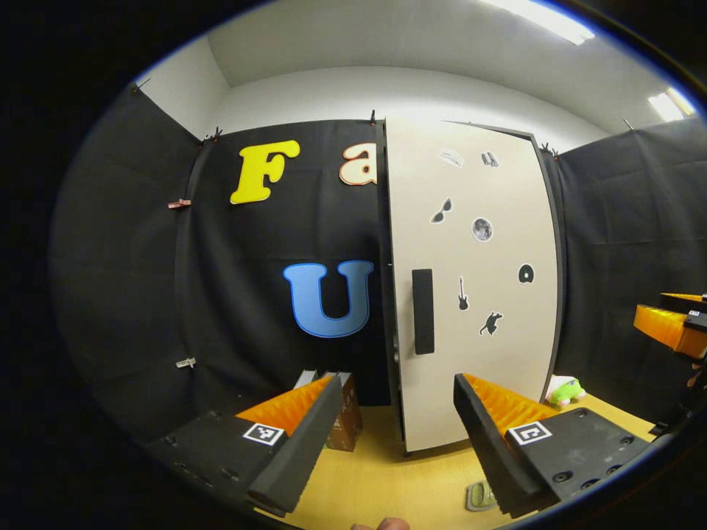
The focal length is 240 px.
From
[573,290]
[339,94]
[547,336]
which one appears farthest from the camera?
[339,94]

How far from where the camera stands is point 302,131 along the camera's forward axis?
900mm

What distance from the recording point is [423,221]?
0.349 metres

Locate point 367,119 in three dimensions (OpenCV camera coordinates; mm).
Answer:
(31, -773, 911)

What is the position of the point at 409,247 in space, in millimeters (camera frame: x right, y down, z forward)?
(85, -30, 348)

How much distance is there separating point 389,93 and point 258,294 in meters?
1.259

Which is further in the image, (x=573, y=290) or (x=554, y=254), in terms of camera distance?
(x=573, y=290)

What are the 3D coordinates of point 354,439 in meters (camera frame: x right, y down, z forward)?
(-0.030, 0.591, 0.527)

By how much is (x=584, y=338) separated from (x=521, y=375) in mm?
779

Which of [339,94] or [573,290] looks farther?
[339,94]

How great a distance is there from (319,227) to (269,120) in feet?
2.337

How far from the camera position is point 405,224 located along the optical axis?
34.9 centimetres

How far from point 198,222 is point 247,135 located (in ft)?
1.645

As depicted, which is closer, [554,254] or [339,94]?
[554,254]

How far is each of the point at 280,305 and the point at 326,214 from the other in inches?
16.46

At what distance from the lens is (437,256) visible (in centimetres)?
34.6

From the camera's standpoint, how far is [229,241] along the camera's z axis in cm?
82.8

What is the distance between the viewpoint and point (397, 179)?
35.3 centimetres

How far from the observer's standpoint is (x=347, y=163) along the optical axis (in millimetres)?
894

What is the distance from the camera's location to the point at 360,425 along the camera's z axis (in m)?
0.613

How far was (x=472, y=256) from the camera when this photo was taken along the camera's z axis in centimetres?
34.6

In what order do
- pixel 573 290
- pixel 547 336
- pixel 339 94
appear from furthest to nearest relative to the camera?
pixel 339 94 → pixel 573 290 → pixel 547 336

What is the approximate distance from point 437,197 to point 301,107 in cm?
105.2
